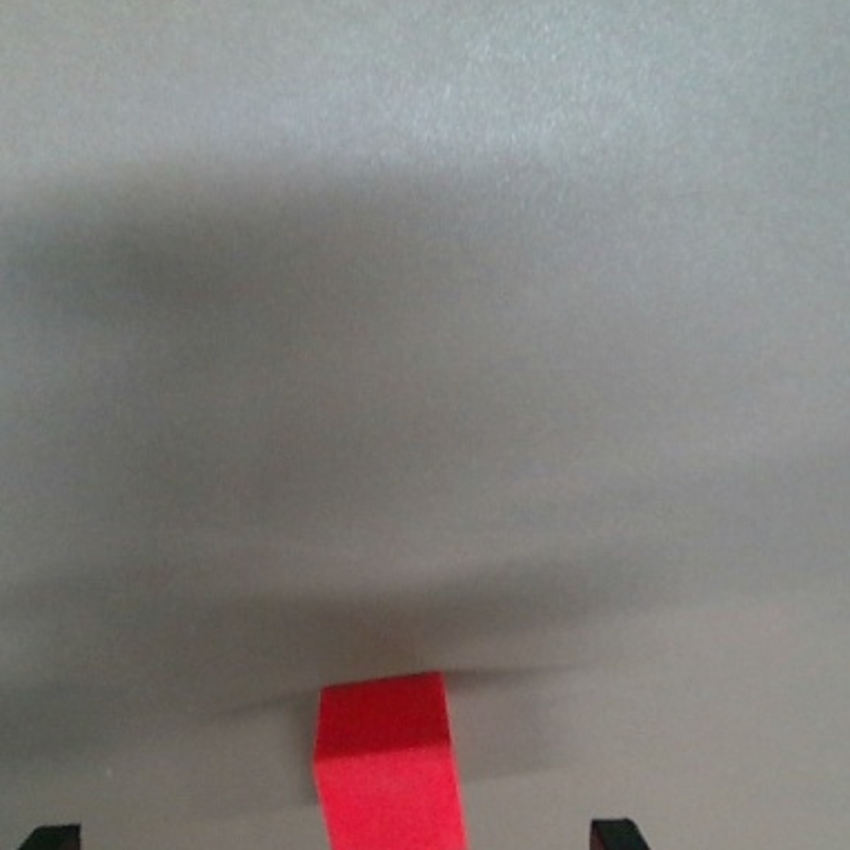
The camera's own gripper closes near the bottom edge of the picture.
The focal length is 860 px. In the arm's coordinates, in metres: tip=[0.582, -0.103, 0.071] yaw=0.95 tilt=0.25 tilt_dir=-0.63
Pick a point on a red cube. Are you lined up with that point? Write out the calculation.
Red cube: at (386, 777)
Spot straight below the gripper: (352, 640)
Offset right in the picture ≈ 0.009 m
Offset up in the picture ≈ -0.021 m
Picture right, in the arm's axes = (cos(yaw), sin(yaw)) = (cos(0.95), sin(0.95)) = (0.582, 0.813)
Picture up, in the arm's axes = (-sin(yaw), cos(yaw)) = (-0.813, 0.582)
Move = offset right · picture right + offset up · picture up = 0.009 · (0.582, 0.813) + (-0.021) · (-0.813, 0.582) = (0.022, -0.005) m
Goal = tip + move = (0.582, -0.103) + (0.022, -0.005) = (0.604, -0.108) m
Length of the move = √(0.022² + (-0.005)²) = 0.023 m
Lined up (within 0.02 m)? 0.023 ≥ 0.02, so no
